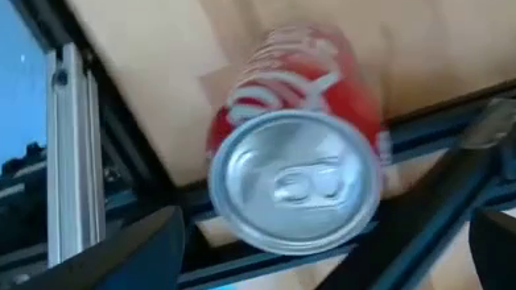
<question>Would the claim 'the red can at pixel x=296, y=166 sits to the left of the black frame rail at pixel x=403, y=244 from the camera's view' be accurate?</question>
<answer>yes</answer>
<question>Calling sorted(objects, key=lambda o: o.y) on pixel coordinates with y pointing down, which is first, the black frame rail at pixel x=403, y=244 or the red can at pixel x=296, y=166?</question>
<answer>the red can</answer>
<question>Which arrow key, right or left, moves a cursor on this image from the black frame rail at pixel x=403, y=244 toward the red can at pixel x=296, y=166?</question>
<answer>left</answer>
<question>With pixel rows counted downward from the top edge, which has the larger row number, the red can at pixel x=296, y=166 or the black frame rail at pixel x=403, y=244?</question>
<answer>the black frame rail</answer>
